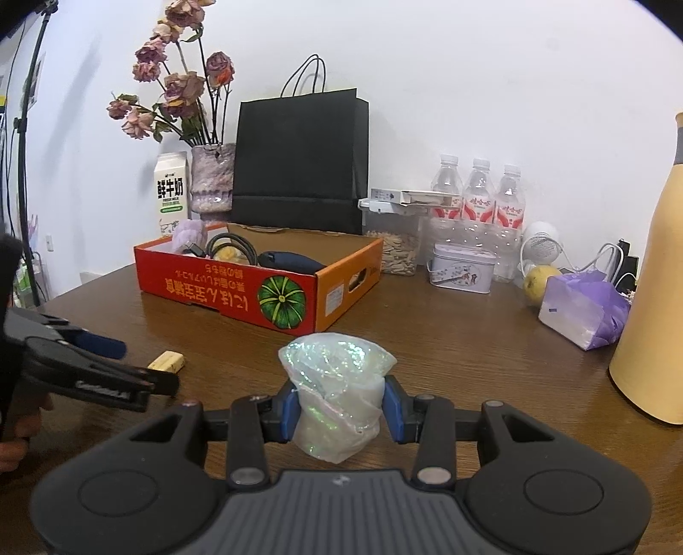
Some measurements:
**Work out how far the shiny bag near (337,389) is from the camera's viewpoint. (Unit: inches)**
4.8 inches.

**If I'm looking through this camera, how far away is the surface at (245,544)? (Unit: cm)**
3.7 centimeters.

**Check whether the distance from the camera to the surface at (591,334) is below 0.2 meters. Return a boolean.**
False

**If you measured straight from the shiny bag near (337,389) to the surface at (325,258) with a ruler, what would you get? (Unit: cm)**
43.0 centimeters.

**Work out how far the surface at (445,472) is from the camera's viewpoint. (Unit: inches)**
2.3 inches.

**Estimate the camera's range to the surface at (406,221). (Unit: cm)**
50.9 centimeters.

